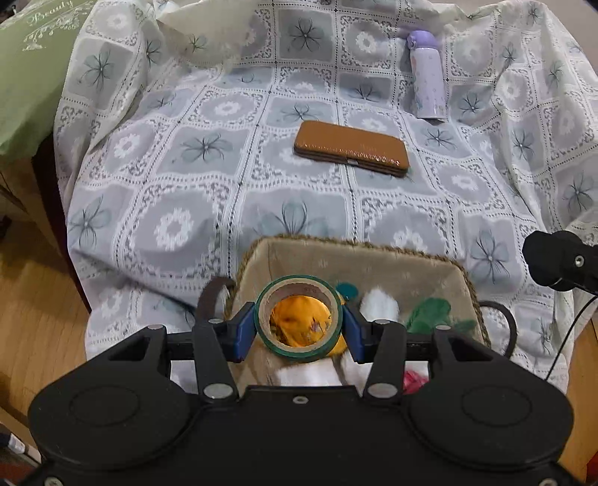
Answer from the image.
[request] Give me the depth of the brown case at (351, 152). In millimetres, please. Answer in JSON.
[reply] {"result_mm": 331}
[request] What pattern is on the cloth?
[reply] The cloth has a grid of squares with flowers and lacy designs.
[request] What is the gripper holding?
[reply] It is holding a roll of tape with a green edge.
[request] What is the depth value of the purple bottle at (425, 74), in millimetres? Answer in JSON.
[reply] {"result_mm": 421}
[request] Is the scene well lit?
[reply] Yes, the scene is lit clearly enough to make out the objects.
[request] Which object, the spot at (351, 245) or the point at (245, 150), has more distance to the camera? Answer in JSON.
[reply] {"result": "point at (245, 150)"}
